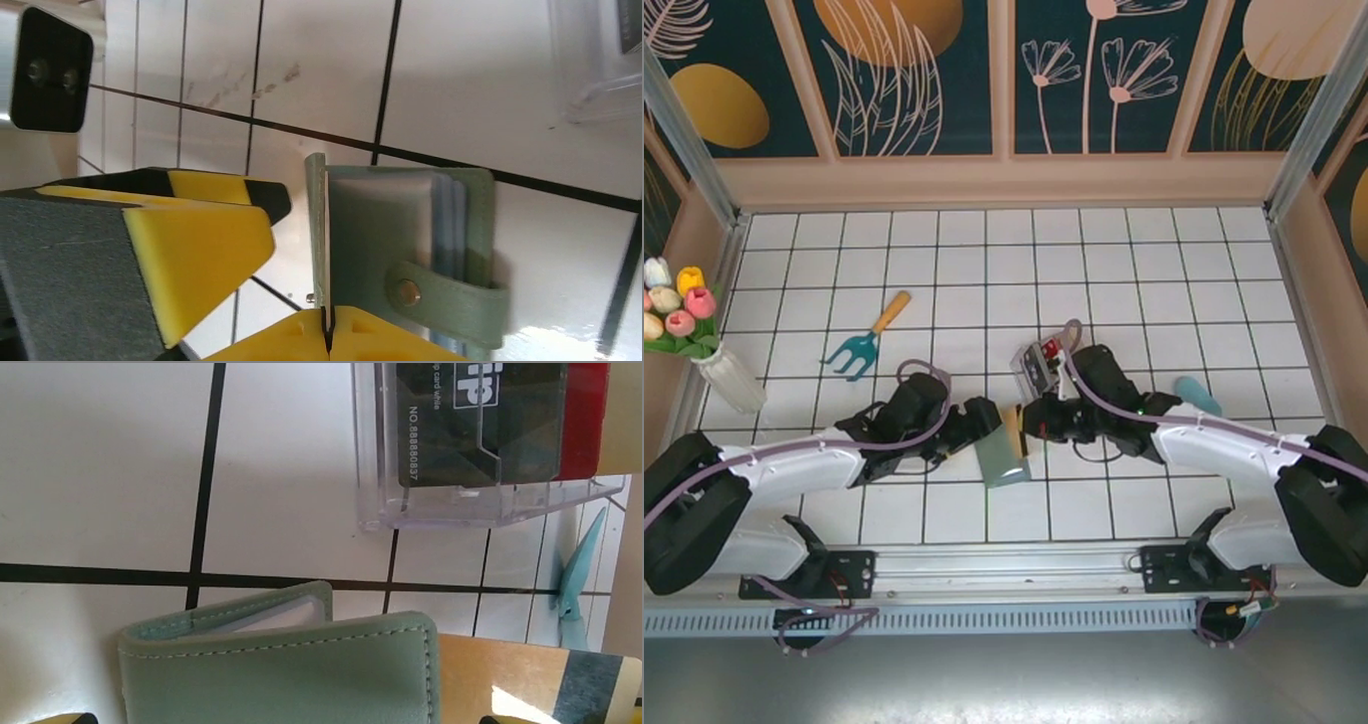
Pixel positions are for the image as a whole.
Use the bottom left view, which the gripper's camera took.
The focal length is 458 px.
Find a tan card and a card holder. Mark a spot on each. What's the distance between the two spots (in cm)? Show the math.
Tan card: pixel (520, 677), depth ~ 10.6 cm
Card holder: pixel (260, 704), depth ~ 11.1 cm
Gap across the image ~ 6.1 cm
Depth gap = 11.1 - 10.6 = 0.5 cm
Straight-line distance = sqrt(gap across the image**2 + depth gap**2) = sqrt(6.1**2 + 0.5**2) = 6.1 cm
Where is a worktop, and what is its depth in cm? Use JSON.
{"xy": [66, 429], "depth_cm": 10.0}
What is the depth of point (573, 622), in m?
0.389
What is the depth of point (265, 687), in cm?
11.0
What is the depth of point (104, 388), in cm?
10.4
